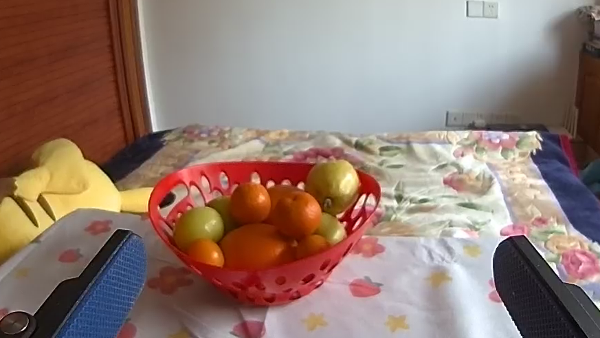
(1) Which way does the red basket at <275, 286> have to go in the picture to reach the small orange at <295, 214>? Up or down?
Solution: Up
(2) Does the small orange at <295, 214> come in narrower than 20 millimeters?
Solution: No
